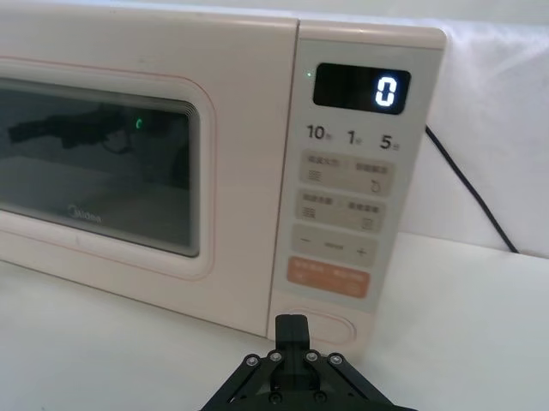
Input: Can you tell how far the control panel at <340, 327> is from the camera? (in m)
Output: Approx. 0.278 m
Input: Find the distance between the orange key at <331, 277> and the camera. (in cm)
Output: Approx. 26.1 cm
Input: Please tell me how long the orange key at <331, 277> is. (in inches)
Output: Approx. 2.4 in
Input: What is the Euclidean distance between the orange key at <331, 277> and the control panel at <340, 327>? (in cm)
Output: Approx. 4.9 cm
